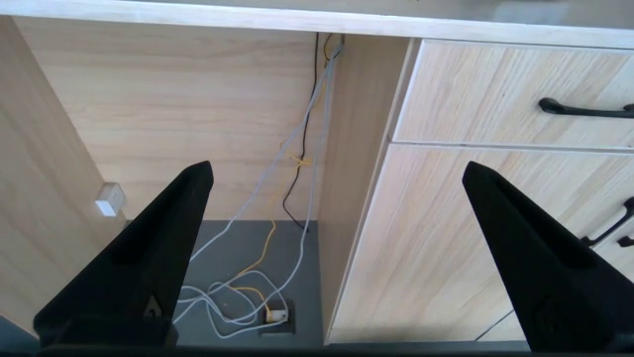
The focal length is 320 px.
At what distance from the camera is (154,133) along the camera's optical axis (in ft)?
3.187

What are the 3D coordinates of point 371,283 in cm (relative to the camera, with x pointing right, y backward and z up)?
(10.8, -65.5, -18.7)

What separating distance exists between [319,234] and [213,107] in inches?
21.01

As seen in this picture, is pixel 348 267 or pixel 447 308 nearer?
pixel 348 267

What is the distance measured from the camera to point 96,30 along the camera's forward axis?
2.501 ft

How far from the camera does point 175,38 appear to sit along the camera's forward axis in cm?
77.9

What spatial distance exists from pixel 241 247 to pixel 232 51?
0.664 meters

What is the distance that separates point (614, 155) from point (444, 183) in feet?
0.683

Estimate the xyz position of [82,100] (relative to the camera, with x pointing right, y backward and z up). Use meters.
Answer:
(-0.625, -0.889, 0.232)

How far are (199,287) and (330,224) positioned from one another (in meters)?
0.526

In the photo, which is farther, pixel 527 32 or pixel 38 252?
pixel 38 252

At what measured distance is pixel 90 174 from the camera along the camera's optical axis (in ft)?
3.340

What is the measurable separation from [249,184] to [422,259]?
2.281ft

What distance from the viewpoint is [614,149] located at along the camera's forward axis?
41.4 cm

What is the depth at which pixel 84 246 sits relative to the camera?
100.2cm

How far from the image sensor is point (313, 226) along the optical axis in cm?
123.9

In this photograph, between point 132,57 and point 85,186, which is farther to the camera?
point 85,186

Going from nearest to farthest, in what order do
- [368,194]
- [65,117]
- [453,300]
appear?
[368,194]
[453,300]
[65,117]

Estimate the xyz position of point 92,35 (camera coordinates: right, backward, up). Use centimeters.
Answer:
(-51.7, -76.8, 35.2)

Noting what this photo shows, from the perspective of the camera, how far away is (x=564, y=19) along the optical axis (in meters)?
0.304

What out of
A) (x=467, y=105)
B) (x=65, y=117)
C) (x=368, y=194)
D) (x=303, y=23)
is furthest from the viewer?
(x=65, y=117)

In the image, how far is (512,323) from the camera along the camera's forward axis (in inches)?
32.41

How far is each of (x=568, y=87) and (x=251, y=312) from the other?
0.978 meters
